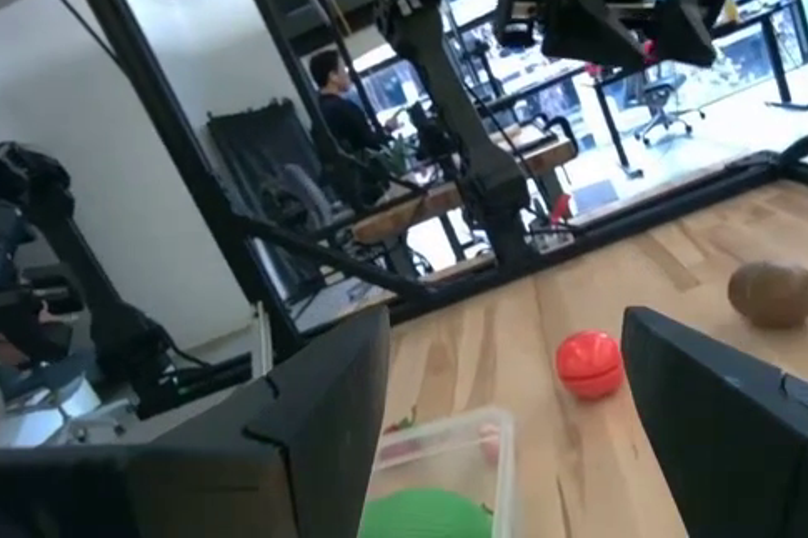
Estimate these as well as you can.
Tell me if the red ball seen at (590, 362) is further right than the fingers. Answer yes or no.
Yes.
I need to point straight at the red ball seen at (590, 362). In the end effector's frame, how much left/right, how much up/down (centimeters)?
Right: 8.3 centimeters, then down: 18.5 centimeters.
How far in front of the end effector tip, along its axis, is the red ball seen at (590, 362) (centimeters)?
27.1 centimeters.
